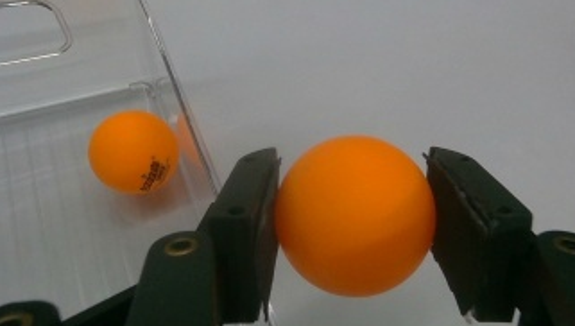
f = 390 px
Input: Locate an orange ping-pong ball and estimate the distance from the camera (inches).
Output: column 353, row 237, 3.1 inches
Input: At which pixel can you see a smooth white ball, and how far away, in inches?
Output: There isn't a smooth white ball in this view.
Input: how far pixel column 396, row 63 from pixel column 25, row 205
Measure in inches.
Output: Approx. 9.7 inches
